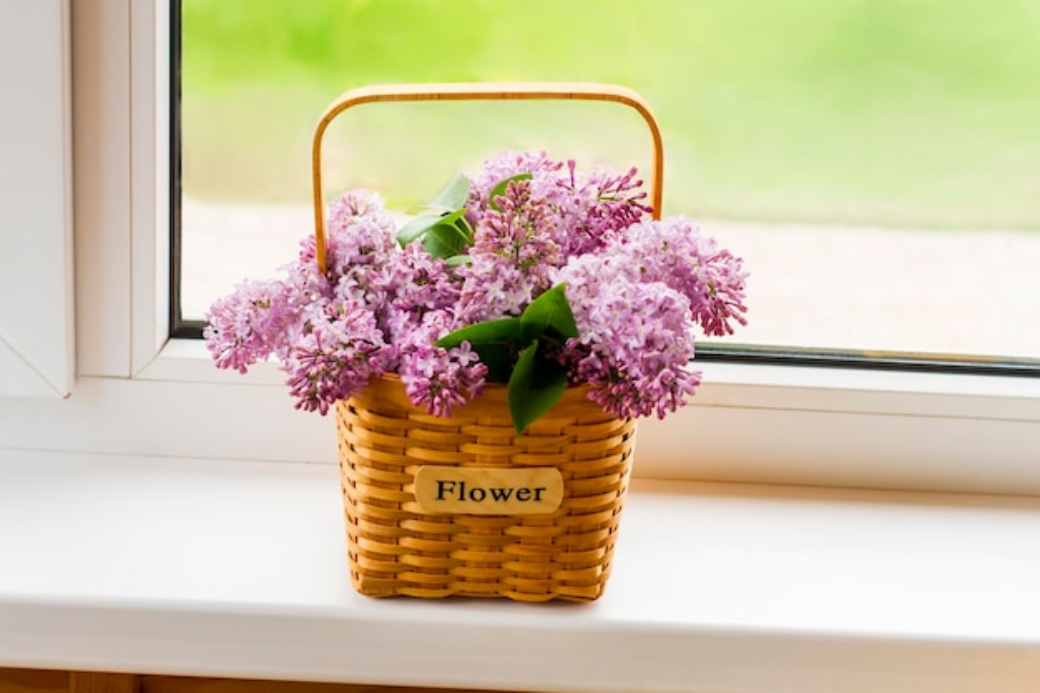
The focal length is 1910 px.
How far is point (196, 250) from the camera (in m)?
1.119
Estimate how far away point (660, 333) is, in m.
0.833
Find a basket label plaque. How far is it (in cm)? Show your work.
Pixel: (489, 491)
Edges: (416, 489), (562, 491)
Apparent size = √((562 - 416)² + (491 - 489)²) = 146 px
Real size ≈ 6.8 cm
Depth = focal length × real size / apparent size = 1910 × 6.8 / 146 = 89.0 cm
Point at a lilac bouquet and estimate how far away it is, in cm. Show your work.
Pixel: (494, 298)
Edges: (210, 318), (743, 283)
Apparent size = √((743 - 210)² + (318 - 283)²) = 534 px
Real size ≈ 24.4 cm
Depth = focal length × real size / apparent size = 1910 × 24.4 / 534 = 87.3 cm
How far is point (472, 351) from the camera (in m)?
0.867
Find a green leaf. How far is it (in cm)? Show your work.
Pixel: (534, 388)
Edges: (519, 434), (537, 341)
Apparent size = √((537 - 519)² + (434 - 341)²) = 95 px
Real size ≈ 4.3 cm
Depth = focal length × real size / apparent size = 1910 × 4.3 / 95 = 86.5 cm
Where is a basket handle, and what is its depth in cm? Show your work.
Pixel: (480, 95)
Edges: (314, 138), (647, 108)
Apparent size = √((647 - 314)² + (138 - 108)²) = 334 px
Real size ≈ 15.9 cm
Depth = focal length × real size / apparent size = 1910 × 15.9 / 334 = 90.9 cm
